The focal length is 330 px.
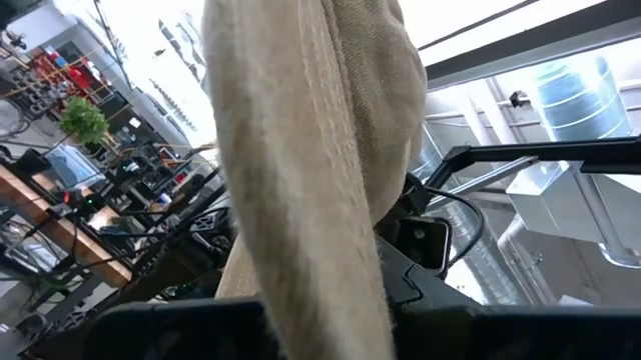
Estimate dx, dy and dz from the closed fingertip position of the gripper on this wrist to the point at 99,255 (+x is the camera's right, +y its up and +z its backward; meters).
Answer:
(-0.998, -0.303, -1.314)

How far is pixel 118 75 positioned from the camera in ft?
15.192

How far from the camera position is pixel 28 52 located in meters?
4.319

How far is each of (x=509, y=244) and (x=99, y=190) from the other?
2.695 meters

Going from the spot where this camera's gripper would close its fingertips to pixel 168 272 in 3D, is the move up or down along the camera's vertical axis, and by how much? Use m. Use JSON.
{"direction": "down", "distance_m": 0.129}

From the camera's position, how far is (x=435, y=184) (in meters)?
0.863

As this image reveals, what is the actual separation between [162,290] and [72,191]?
1330 mm

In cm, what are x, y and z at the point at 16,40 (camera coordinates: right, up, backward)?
(-405.8, 189.0, -427.1)

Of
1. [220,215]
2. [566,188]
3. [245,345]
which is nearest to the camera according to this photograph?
[245,345]

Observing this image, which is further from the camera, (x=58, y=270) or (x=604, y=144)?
(x=58, y=270)

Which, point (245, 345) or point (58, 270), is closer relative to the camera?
point (245, 345)

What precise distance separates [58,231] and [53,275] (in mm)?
1239

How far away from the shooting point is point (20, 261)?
81.45 inches

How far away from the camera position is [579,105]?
1.603 m

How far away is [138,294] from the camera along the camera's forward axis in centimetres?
53.5

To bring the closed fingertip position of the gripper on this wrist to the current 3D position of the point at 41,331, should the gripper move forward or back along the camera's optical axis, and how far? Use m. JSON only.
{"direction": "forward", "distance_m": 0.461}

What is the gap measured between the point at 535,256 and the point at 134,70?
5323 mm

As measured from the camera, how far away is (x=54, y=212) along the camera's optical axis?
4.496 feet

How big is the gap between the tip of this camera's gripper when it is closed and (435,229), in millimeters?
187

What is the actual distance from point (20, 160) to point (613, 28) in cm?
255.0

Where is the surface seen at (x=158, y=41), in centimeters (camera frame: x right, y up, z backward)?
(-237.9, 205.5, -466.8)

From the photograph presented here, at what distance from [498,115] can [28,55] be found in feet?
18.782

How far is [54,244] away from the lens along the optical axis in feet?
4.434

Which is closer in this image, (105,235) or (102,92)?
(105,235)

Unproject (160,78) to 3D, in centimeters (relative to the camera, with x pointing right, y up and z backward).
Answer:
(-238.5, 154.0, -474.6)

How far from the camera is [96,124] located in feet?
5.029

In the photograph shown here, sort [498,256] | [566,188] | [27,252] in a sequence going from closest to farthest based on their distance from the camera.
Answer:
[566,188]
[27,252]
[498,256]
